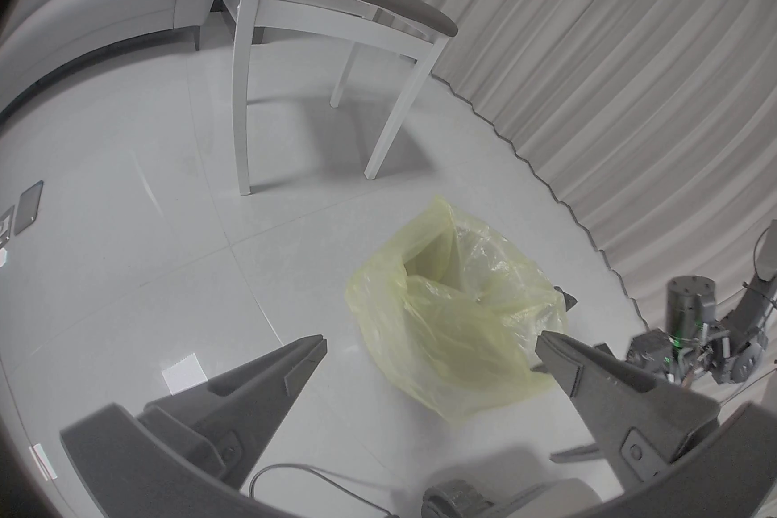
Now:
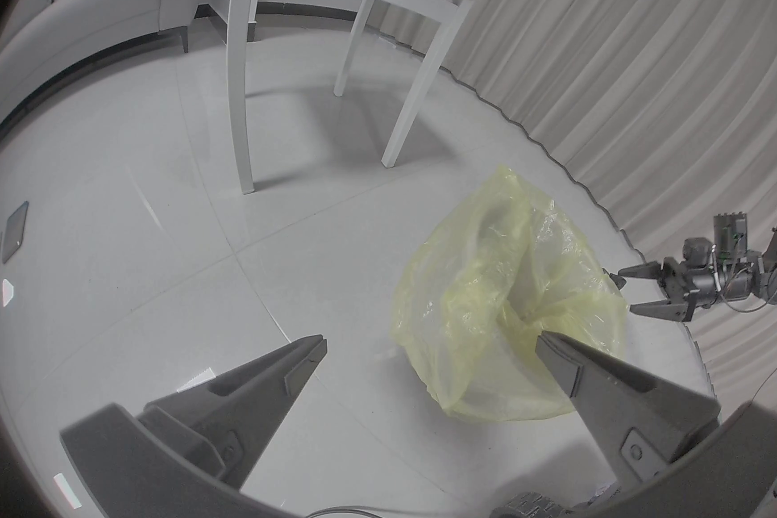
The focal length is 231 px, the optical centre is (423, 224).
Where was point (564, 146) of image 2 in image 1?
[550, 166]
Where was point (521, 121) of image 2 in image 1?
[511, 138]
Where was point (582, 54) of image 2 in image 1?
[576, 78]
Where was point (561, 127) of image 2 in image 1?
[549, 146]
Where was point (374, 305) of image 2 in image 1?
[342, 299]
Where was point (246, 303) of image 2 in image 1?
[236, 287]
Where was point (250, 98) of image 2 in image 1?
[253, 105]
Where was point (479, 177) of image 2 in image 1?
[457, 192]
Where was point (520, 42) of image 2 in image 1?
[516, 61]
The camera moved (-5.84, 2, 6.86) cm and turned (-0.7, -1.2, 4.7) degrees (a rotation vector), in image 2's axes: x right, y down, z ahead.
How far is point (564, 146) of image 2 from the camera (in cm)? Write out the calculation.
Same point in image 1: (550, 166)
Lens distortion: too large to triangulate
Depth by eye: about 119.5 cm
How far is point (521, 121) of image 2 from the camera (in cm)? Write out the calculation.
Same point in image 1: (511, 138)
Lens distortion: too large to triangulate
Depth by eye: about 133.8 cm
